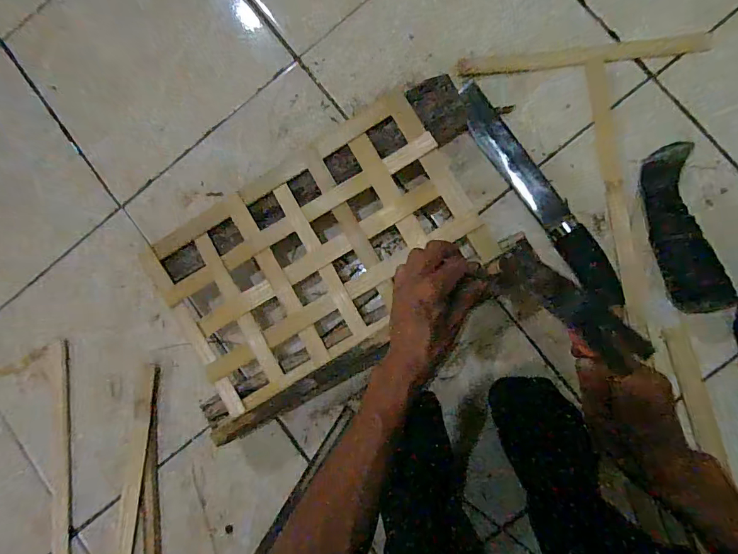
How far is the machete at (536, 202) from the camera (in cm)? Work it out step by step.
Edge pixels: (460, 88), (623, 307)
Real size ≈ 31.1 cm
Apparent size = √((623 - 460)² + (307 - 88)²) = 273 px
Focal length ≈ 420 px
Distance = focal length · real size / apparent size = 420 · 31.1 / 273 = 47.8 cm
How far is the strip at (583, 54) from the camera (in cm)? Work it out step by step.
Edge pixels: (457, 70), (710, 42)
Real size ≈ 29.7 cm
Apparent size = √((710 - 457)² + (70 - 42)²) = 255 px
Distance = focal length · real size / apparent size = 420 · 29.7 / 255 = 48.9 cm
